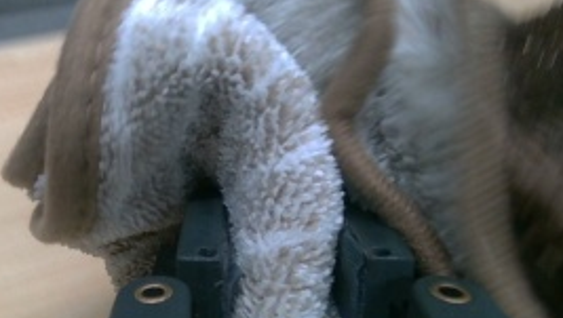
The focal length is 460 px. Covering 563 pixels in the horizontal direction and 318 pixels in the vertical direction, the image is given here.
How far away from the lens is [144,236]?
93mm

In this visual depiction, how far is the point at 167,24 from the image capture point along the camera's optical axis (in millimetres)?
81

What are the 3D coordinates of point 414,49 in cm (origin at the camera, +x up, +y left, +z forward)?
(1.9, -2.3, 8.7)

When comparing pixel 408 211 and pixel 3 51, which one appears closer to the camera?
pixel 408 211

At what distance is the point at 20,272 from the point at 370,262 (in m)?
0.155

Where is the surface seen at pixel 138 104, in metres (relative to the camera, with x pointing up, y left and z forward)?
(0.010, 0.026, 0.081)

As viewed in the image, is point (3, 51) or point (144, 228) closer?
point (144, 228)

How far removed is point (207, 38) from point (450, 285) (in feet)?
0.190

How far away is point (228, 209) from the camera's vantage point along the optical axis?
8.9cm

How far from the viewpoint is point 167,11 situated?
0.082 metres

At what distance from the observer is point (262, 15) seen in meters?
0.087

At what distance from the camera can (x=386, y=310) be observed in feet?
0.255

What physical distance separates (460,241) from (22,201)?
184mm

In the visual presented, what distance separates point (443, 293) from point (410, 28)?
47mm

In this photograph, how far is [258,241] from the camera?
8.2 cm

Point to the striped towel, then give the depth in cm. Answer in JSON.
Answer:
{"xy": [243, 186], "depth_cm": 8.6}

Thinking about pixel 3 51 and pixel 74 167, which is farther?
pixel 3 51

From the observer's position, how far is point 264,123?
8.3 centimetres
